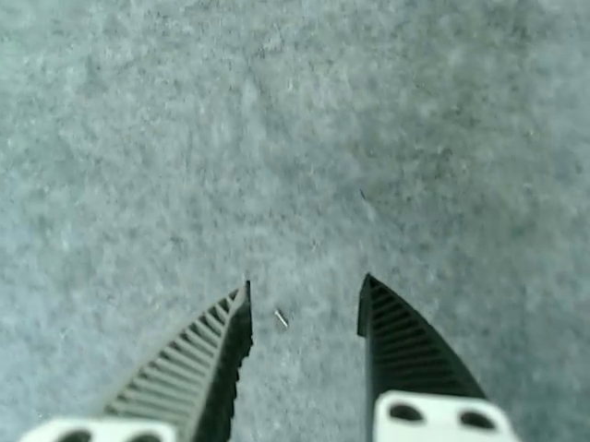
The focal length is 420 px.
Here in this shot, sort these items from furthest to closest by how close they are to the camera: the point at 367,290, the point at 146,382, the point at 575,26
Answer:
the point at 575,26 > the point at 367,290 > the point at 146,382

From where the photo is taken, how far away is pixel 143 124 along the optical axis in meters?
0.201

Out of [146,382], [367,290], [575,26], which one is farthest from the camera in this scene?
[575,26]

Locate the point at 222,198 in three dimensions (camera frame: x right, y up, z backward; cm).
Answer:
(-3.5, 1.1, -20.1)

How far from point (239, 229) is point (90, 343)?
0.094 metres

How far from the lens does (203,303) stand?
0.204m

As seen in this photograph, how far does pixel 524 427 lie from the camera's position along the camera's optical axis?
7.93 inches

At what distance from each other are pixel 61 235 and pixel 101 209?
0.024 metres

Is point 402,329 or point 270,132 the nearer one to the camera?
point 402,329

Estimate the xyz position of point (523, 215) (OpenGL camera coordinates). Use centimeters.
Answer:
(10.7, 0.3, -19.7)

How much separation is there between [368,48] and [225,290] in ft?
0.438

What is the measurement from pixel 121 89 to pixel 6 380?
158mm

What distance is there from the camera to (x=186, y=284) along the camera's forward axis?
8.02 inches

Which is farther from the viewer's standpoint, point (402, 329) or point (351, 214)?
point (351, 214)

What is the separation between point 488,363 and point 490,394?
1.5 centimetres

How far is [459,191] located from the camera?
19.7 cm

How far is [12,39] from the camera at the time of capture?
0.201m

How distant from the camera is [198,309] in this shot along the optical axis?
0.204 m

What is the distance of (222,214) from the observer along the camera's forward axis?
20.1cm

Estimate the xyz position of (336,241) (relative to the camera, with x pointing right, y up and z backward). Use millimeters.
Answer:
(20, -10, -200)

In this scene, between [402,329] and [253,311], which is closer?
[402,329]

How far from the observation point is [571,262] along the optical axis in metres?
0.197
